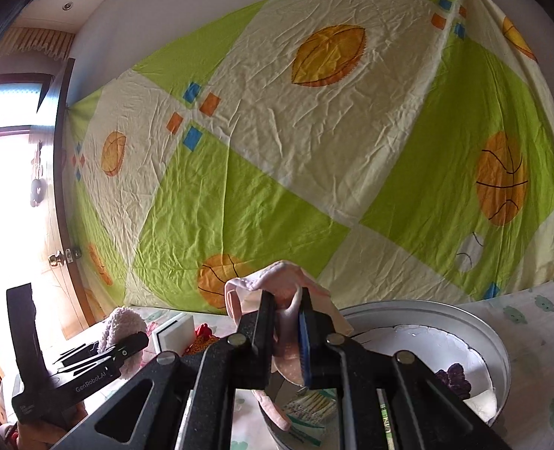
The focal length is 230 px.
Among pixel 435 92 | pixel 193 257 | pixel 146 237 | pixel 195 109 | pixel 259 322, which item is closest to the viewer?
pixel 259 322

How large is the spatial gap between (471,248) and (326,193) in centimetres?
28.0

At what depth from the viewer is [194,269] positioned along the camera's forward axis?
0.453 meters

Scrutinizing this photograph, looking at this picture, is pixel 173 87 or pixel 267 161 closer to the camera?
pixel 267 161

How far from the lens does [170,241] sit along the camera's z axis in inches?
17.96

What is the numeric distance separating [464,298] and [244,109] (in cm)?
52.6

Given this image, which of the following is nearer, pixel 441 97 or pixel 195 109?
pixel 441 97

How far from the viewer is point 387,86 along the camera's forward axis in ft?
0.932

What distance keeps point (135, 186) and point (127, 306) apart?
17.58 inches

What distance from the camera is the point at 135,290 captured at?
0.569 metres

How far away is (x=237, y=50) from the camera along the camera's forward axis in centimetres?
34.0

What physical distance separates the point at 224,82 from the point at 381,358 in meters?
0.449

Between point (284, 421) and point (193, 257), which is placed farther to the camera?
point (193, 257)

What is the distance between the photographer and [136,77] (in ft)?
1.395

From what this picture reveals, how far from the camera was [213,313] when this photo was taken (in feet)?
1.614

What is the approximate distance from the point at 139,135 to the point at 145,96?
3.97 inches

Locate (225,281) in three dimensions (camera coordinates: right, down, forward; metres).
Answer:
(-0.101, 0.109, 0.431)

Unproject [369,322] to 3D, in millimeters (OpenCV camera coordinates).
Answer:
(141, 148, 308)

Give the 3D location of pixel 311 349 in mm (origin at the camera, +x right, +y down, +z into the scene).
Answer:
(12, 43, 71)

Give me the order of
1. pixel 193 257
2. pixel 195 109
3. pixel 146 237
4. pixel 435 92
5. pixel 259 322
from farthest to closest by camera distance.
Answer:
pixel 146 237, pixel 193 257, pixel 195 109, pixel 435 92, pixel 259 322

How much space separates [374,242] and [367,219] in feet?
0.144

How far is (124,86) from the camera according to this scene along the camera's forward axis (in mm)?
444

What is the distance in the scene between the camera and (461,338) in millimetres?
205
